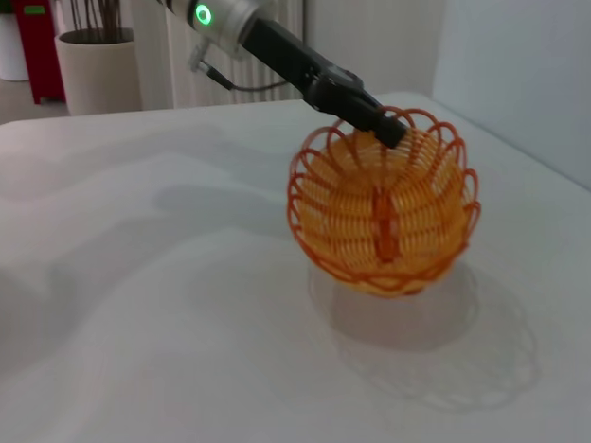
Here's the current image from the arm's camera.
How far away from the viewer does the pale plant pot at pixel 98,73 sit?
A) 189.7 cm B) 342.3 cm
A) 189.7 cm
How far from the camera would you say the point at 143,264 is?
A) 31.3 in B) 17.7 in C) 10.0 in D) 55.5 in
B) 17.7 in
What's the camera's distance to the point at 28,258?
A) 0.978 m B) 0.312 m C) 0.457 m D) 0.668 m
C) 0.457 m
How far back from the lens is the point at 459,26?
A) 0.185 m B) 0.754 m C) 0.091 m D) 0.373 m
B) 0.754 m
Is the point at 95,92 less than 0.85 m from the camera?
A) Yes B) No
B) No
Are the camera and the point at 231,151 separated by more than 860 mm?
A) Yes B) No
B) No
